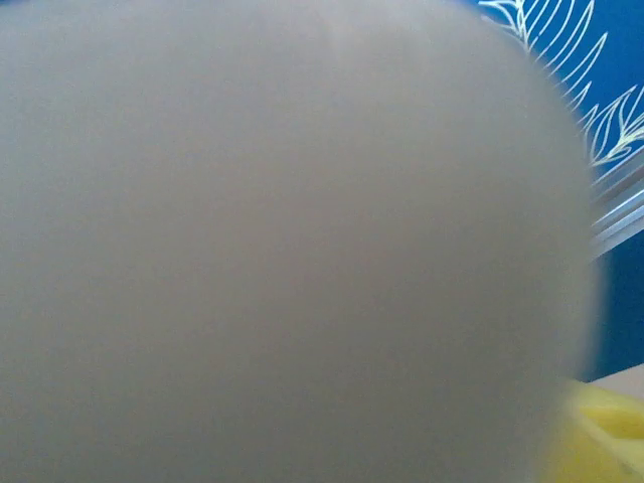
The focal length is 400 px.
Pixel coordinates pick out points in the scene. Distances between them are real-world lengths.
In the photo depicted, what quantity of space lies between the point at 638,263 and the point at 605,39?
7.43 inches

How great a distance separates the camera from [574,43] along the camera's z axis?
0.253 m

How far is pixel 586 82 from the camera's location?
0.273 m

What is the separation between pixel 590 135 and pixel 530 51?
10.0 cm

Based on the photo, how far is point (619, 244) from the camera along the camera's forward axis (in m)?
0.347

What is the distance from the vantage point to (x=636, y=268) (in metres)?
0.331

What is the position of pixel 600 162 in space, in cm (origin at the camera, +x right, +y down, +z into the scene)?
(23.6, -6.6, 32.9)

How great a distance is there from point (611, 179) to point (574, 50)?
136 mm

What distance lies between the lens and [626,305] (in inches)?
13.06

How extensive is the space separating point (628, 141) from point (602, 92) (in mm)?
62

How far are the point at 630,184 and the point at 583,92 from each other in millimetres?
103

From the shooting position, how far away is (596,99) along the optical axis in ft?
0.931

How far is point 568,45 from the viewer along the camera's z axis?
254mm

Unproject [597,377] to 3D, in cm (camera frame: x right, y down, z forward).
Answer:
(24.0, 11.8, 33.9)

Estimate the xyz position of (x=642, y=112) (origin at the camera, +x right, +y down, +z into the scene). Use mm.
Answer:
(241, -97, 293)

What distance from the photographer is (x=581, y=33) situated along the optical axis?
0.249m

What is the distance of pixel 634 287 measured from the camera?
0.330 m
